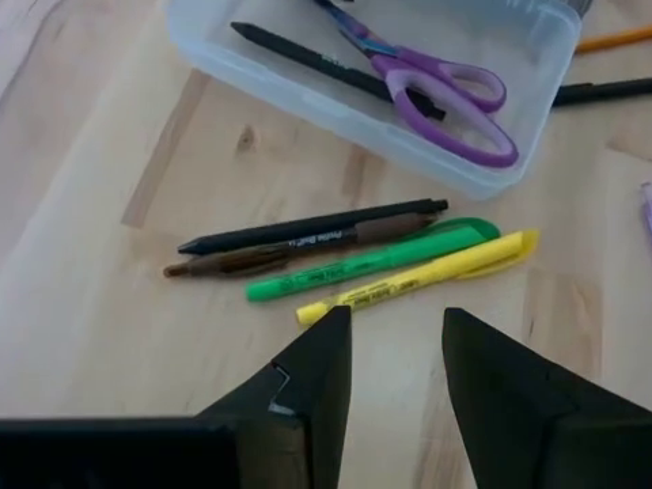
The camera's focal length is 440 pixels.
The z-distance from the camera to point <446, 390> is 215 millimetres.
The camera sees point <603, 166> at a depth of 266 millimetres.
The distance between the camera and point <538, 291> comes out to 235 millimetres.
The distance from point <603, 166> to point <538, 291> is 101 millimetres.
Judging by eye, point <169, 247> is 241 millimetres from the camera.
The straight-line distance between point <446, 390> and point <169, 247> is 163 millimetres.
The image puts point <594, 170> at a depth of 265 millimetres.
